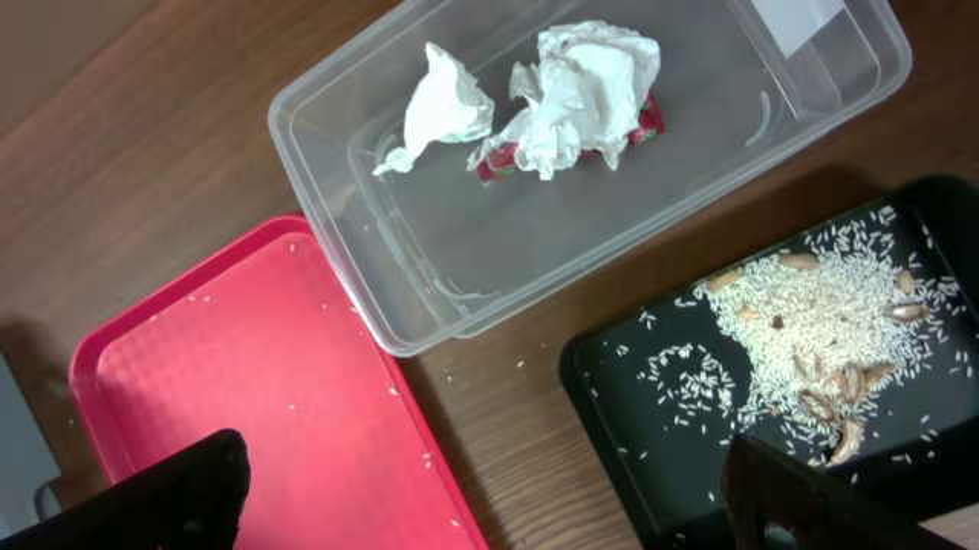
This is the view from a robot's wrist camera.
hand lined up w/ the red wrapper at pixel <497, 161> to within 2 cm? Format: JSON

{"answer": true}

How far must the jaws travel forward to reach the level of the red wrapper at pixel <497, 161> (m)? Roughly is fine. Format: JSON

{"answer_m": 0.28}

